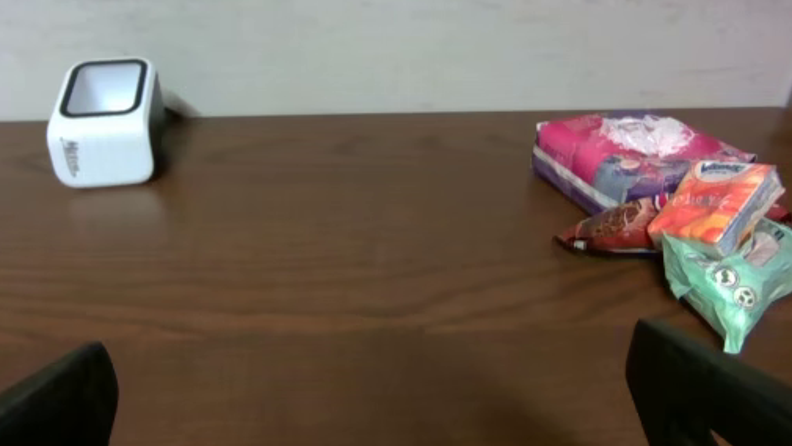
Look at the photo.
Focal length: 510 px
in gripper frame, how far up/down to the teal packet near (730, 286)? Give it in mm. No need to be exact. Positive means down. 110
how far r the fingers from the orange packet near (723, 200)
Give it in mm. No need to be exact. 347
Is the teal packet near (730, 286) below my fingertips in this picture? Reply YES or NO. NO
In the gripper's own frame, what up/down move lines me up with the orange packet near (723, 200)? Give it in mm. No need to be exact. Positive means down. 75
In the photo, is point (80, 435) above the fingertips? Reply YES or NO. NO
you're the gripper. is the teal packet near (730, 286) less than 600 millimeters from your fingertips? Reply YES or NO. YES
